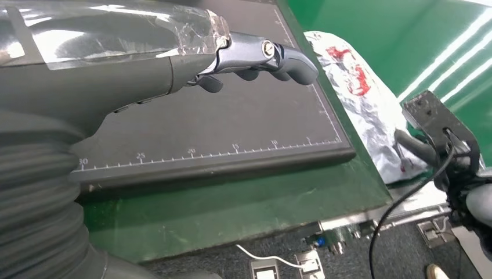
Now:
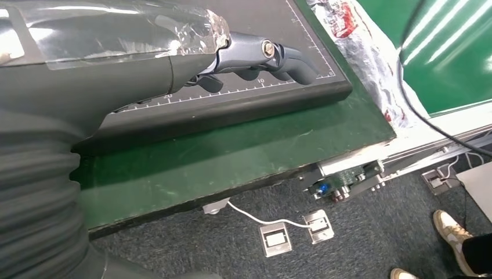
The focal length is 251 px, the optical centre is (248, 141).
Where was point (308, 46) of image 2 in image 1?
[318, 111]
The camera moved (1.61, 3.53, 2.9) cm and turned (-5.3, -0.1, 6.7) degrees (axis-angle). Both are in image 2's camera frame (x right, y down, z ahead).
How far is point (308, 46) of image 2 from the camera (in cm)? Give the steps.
Match in image 1: (318, 111)
Lens distortion: small
With the camera's turn undone = (318, 111) rotated by (5.3, 0.1, -6.7) degrees = (314, 79)
Parallax in y = 79 − 46 = 33 px
Pixels from centre = 79 − 141 = -62 px
Depth = (focal length × move down − pixels from centre × move ahead) / parallax = (251 × 3.53 − (-62) × 2.9) / 33 = (886.03 − (-179.8)) / 33 = 1065.83 / 33 = 32.3 cm
